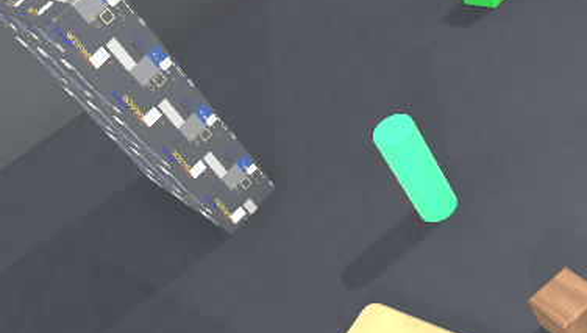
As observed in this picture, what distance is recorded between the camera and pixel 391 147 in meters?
0.47

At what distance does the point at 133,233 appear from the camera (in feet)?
2.30

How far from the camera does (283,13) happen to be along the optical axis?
847 mm

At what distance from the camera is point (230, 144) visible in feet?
1.95

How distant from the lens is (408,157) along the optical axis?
0.47 metres

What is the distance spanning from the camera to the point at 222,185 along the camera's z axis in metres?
0.60

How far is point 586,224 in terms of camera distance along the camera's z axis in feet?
1.46

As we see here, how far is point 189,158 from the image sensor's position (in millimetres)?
577

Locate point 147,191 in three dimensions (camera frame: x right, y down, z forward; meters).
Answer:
(-0.145, 0.025, 0.739)

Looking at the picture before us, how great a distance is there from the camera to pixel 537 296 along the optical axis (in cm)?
39.5
